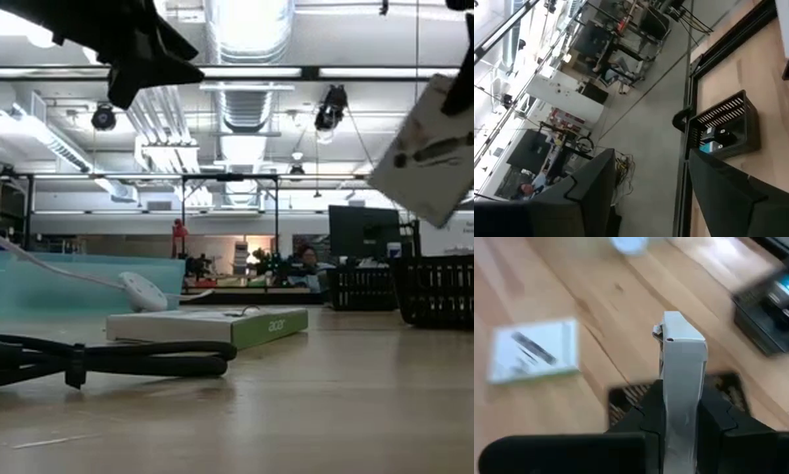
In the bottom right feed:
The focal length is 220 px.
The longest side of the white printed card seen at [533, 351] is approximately 0.118 m.
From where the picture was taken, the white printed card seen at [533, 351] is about 0.300 m away.
